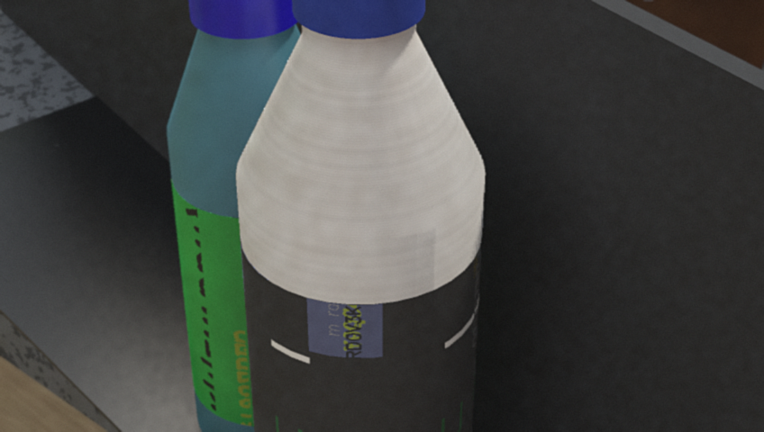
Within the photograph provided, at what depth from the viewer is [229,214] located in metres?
0.374

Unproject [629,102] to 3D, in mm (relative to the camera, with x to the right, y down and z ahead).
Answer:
(58, -27, 318)

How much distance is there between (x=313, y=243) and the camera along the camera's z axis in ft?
1.011

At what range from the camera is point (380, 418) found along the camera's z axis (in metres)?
0.337

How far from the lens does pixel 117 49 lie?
577 millimetres

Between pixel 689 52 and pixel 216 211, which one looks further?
pixel 216 211

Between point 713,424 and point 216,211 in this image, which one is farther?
point 216,211

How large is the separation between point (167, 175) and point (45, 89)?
101 millimetres

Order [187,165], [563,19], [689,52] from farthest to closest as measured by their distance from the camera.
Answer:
[187,165], [563,19], [689,52]

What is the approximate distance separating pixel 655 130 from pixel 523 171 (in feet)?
0.182

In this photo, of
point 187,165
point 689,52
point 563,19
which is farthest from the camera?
point 187,165

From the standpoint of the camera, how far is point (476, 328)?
1.149 ft

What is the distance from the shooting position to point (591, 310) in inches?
14.11

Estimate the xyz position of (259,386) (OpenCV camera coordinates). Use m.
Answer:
(-0.032, 0.044, 0.352)

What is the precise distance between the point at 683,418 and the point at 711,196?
66 millimetres

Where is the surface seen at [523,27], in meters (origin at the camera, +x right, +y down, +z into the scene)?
(0.036, -0.048, 0.341)

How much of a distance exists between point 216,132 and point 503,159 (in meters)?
0.078

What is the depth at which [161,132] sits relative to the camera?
0.568 metres

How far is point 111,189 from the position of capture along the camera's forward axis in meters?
0.555

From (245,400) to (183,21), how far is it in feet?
0.547

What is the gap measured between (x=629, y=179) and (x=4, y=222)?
295mm

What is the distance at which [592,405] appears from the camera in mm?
373
